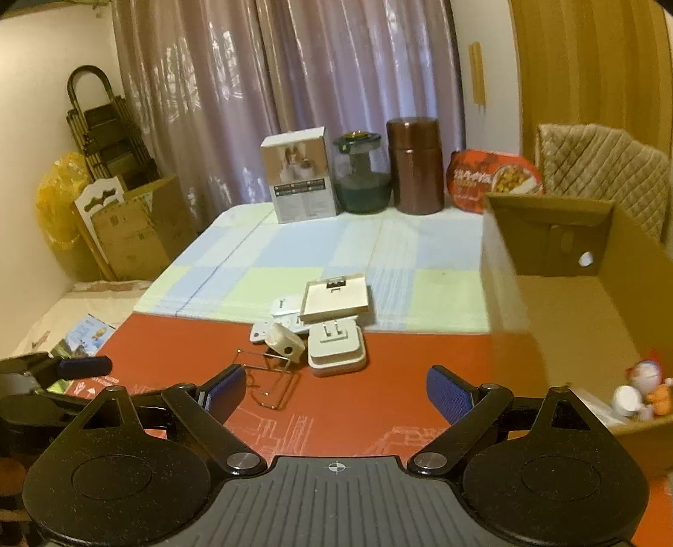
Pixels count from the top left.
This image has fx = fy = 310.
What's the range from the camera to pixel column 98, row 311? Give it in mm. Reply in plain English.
I'd say 1046 mm.
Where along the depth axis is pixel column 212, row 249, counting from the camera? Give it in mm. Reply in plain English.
Looks like 658 mm.
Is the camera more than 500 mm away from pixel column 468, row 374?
Nope
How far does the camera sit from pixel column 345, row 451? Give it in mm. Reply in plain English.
Approximately 260 mm.
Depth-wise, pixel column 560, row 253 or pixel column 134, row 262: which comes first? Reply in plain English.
Pixel column 560, row 253 is nearer.
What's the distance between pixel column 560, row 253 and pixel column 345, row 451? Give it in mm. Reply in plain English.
Looks like 388 mm.
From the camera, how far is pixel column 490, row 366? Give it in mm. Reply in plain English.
Pixel column 490, row 366 sits about 307 mm away.
